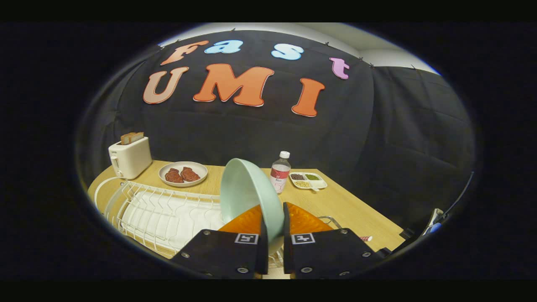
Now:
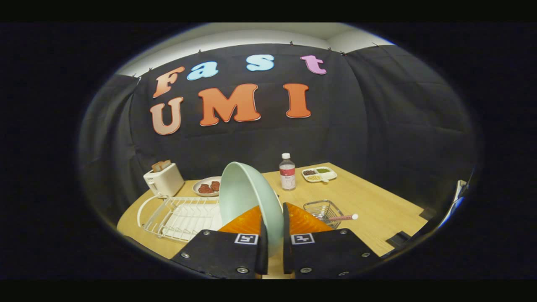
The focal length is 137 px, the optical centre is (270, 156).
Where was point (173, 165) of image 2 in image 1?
[145, 139]
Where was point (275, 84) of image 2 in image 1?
[292, 76]
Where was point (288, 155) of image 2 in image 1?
[287, 154]
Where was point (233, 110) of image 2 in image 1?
[237, 90]
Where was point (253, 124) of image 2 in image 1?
[252, 111]
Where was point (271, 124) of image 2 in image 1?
[271, 116]
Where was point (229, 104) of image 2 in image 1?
[235, 83]
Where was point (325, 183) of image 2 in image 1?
[314, 191]
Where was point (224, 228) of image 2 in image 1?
on the gripper
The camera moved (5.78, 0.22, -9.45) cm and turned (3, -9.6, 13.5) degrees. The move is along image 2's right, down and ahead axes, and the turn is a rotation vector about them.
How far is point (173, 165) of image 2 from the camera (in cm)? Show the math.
Same point in image 1: (145, 139)
Lens distortion: too large to triangulate
Estimated depth: about 59.1 cm
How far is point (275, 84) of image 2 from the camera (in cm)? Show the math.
Same point in image 1: (292, 76)
Lens distortion: too large to triangulate
Estimated depth: about 69.3 cm
